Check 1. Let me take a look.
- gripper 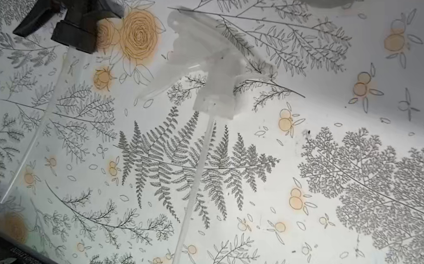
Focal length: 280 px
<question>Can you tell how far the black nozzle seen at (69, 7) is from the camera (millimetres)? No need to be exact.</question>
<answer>About 275 millimetres.</answer>
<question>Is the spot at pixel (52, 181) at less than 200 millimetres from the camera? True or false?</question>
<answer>False.</answer>
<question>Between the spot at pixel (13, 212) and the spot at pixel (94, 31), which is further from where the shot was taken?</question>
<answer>The spot at pixel (13, 212).</answer>
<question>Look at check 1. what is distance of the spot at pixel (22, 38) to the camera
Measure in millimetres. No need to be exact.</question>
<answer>About 335 millimetres.</answer>
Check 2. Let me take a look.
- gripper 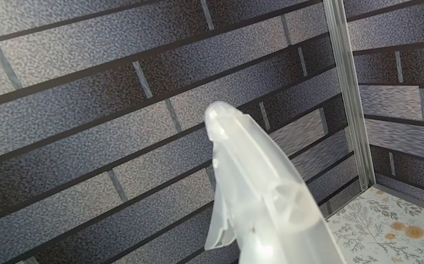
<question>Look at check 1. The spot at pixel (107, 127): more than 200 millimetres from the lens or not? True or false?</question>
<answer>True.</answer>
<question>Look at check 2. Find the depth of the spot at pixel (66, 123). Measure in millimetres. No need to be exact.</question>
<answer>About 572 millimetres.</answer>
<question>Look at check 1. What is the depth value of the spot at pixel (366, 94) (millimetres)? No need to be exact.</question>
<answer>About 181 millimetres.</answer>
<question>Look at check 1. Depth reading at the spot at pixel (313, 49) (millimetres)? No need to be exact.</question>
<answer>About 196 millimetres.</answer>
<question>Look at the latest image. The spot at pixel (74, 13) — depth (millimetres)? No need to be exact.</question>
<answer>About 547 millimetres.</answer>
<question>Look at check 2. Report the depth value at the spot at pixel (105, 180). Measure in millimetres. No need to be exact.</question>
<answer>About 603 millimetres.</answer>
